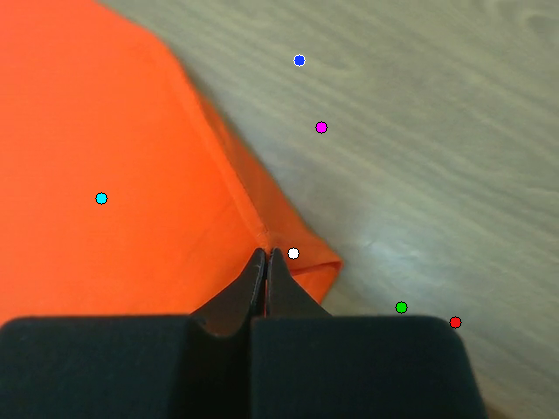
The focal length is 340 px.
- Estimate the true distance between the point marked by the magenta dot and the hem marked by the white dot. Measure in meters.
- About 0.081 m
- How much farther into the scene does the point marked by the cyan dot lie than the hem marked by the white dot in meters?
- About 0.032 m
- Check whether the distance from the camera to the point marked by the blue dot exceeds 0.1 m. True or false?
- True
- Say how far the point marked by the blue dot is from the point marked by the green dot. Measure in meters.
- About 0.167 m
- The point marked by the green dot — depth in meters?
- About 0.202 m
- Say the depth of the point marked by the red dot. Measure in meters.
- About 0.200 m
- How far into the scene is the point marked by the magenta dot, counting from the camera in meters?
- About 0.217 m
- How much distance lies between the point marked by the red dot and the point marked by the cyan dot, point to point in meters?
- About 0.243 m
